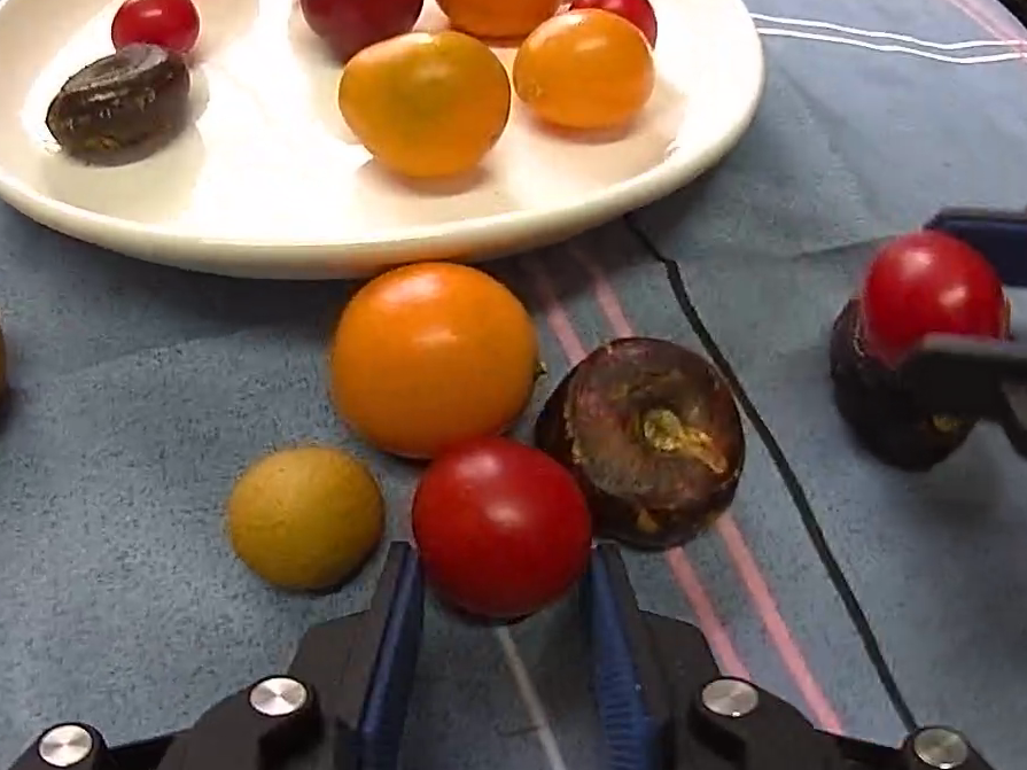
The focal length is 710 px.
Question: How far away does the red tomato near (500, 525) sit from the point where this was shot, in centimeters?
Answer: 10.8 centimeters

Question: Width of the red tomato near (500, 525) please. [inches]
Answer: 1.1 inches

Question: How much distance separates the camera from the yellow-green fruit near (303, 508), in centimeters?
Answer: 11.1 centimeters

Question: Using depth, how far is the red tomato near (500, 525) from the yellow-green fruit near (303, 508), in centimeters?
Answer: 3.2 centimeters

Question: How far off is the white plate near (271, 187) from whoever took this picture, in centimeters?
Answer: 16.9 centimeters

